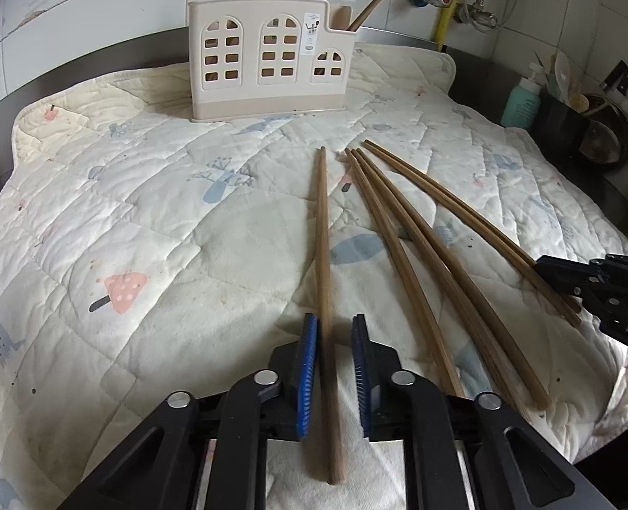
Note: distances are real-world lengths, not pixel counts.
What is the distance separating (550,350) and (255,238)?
18.8 cm

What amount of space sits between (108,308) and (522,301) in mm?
239

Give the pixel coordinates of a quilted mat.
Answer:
[147, 210]

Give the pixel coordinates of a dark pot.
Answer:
(601, 132)

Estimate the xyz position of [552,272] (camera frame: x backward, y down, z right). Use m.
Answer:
(-0.141, 0.013, 0.157)

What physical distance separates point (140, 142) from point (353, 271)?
0.259m

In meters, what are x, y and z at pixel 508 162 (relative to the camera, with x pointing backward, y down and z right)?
(-0.279, -0.114, 0.237)

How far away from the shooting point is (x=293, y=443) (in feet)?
0.300

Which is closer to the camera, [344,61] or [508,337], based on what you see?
[508,337]

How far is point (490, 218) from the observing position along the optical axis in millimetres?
197

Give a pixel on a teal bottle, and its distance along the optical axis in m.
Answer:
(523, 104), 0.379 m

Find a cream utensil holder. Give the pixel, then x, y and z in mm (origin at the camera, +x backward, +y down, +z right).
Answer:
(267, 64), at (-255, -203, -54)

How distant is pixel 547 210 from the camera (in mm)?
217

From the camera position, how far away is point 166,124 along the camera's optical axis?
27.4 cm

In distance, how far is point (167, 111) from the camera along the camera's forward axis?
0.304 meters

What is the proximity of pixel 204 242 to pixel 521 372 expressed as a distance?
7.41 inches

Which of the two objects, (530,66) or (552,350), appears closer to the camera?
(552,350)

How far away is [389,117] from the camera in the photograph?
0.326 metres

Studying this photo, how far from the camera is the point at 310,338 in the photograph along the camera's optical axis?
4.11 inches

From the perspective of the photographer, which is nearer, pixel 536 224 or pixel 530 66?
pixel 536 224

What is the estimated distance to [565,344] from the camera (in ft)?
0.387
